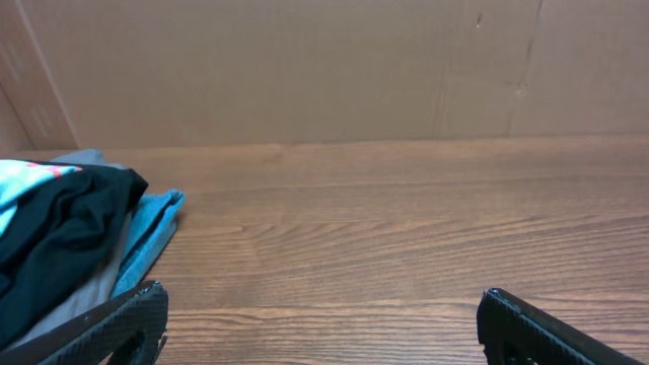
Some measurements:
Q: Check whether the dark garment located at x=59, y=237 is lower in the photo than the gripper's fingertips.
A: No
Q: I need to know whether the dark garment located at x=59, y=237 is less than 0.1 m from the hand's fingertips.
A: No
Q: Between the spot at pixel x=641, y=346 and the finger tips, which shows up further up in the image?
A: The finger tips
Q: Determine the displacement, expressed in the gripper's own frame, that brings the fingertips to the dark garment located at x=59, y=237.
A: Left 0.199 m / down 0.072 m / forward 0.130 m
